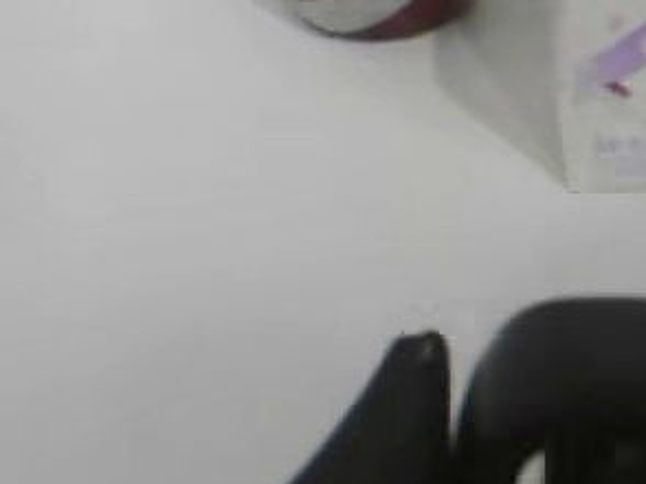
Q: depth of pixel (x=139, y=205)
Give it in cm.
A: 23.7 cm
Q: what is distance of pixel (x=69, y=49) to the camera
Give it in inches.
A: 11.7 in
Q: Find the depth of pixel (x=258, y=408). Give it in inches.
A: 7.4 in
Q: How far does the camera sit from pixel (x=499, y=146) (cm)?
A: 24.2 cm
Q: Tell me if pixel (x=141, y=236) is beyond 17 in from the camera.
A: No
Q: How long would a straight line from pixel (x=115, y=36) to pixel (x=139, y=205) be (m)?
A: 0.081 m
